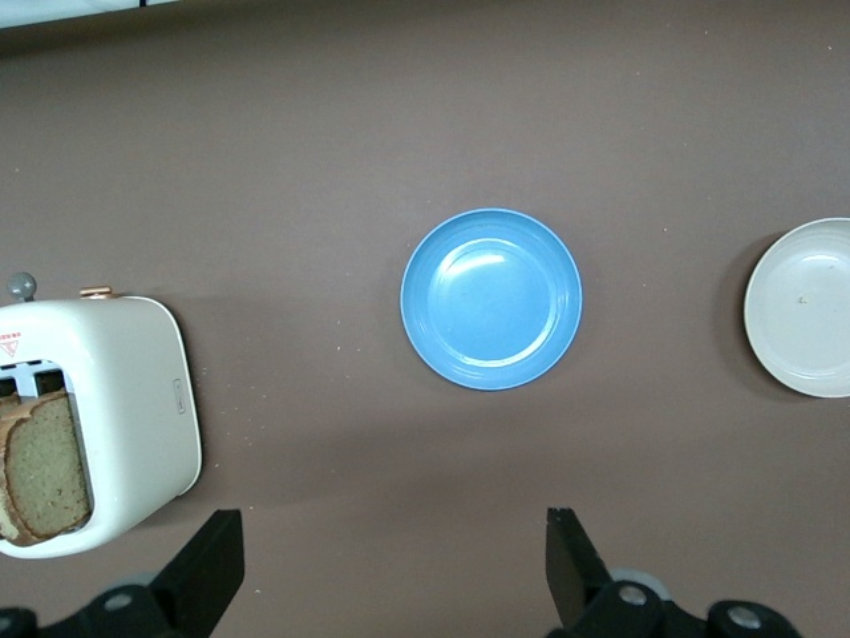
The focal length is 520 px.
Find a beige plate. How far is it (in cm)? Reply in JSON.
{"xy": [802, 310], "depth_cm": 57.6}
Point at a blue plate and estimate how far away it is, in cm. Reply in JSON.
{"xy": [492, 299], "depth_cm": 58.0}
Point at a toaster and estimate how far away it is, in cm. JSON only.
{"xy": [128, 398], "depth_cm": 46.9}
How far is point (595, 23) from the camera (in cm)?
57.2
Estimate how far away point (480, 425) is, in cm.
59.4
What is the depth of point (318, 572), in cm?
60.4
